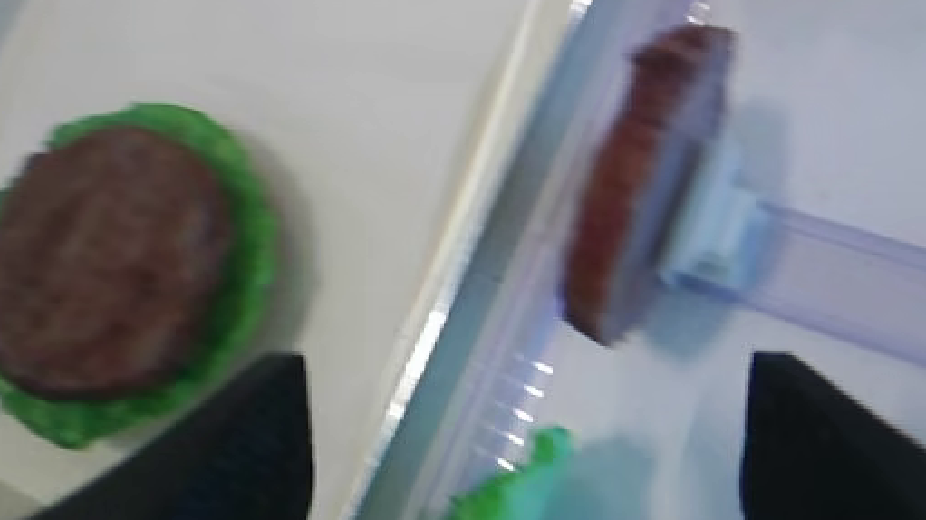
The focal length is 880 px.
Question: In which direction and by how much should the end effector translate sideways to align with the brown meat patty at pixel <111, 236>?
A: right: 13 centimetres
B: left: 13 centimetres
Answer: B

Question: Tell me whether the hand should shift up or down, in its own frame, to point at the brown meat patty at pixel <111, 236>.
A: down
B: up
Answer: A

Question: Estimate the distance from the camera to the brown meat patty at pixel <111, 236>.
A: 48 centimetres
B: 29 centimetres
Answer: B

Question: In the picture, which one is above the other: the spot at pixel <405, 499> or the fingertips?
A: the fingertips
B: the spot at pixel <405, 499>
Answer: A

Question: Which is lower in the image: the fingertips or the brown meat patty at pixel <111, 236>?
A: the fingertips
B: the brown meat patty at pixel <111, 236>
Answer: A

